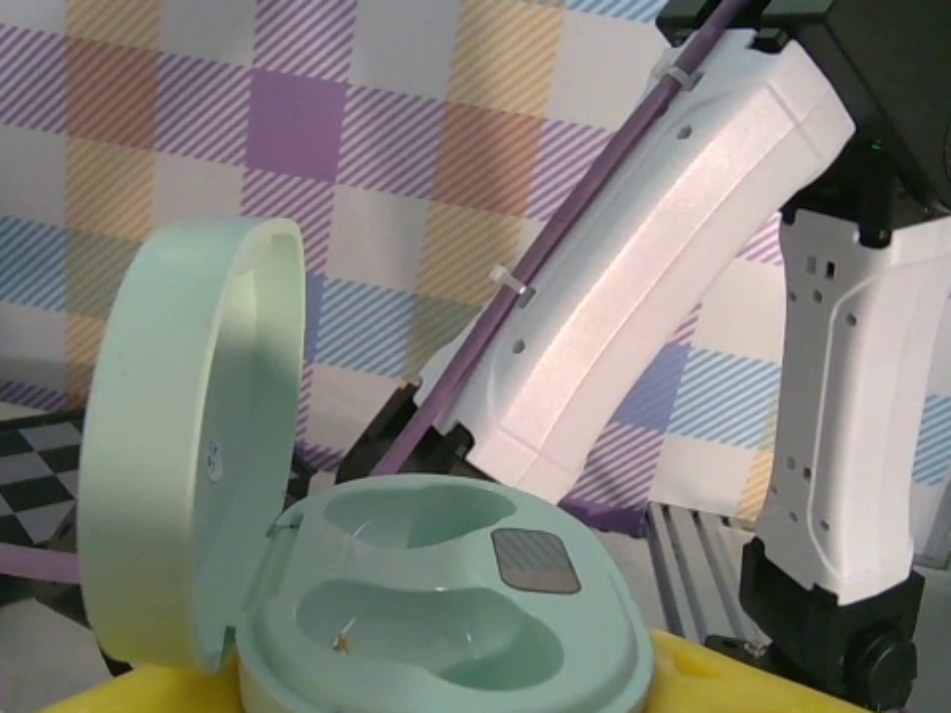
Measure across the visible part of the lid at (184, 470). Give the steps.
Actual size ≈ 3.8 cm
Edges: (161, 664), (214, 221)
Size in pixels = √((214 - 161)² + (664 - 221)²) = 446 px
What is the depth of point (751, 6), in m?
0.286
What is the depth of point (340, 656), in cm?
6.5
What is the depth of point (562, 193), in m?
0.697
